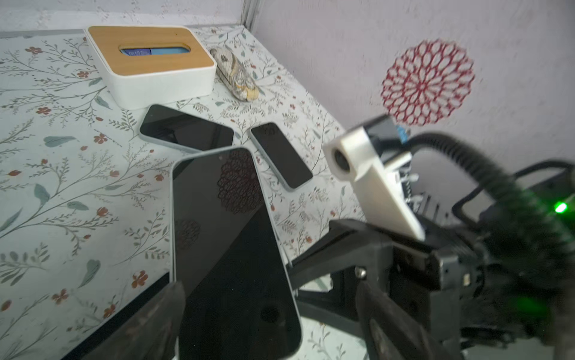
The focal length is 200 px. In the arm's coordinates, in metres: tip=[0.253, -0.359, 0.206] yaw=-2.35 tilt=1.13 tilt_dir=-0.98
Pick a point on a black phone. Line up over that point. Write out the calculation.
Black phone: pixel (240, 321)
Going straight down, the gripper lands at: (247, 302)
Gap right in the picture ≈ -0.002 m
Gap up in the picture ≈ -0.009 m
Picture right, in the arm's axes = (cos(yaw), sin(yaw)) = (cos(-2.35), sin(-2.35)) = (-0.703, -0.711)
Picture up, in the arm's axes = (-sin(yaw), cos(yaw)) = (0.711, -0.703)
Move = gap right · picture right + gap up · picture up = -0.002 · (-0.703, -0.711) + (-0.009) · (0.711, -0.703) = (-0.005, 0.008) m
New position = tip + move = (0.253, -0.359) + (-0.005, 0.008) = (0.248, -0.351) m
Length of the move = √((-0.005)² + 0.008²) = 0.009 m
Lined up before the move (within 0.02 m)? 0.009 < 0.02, so yes
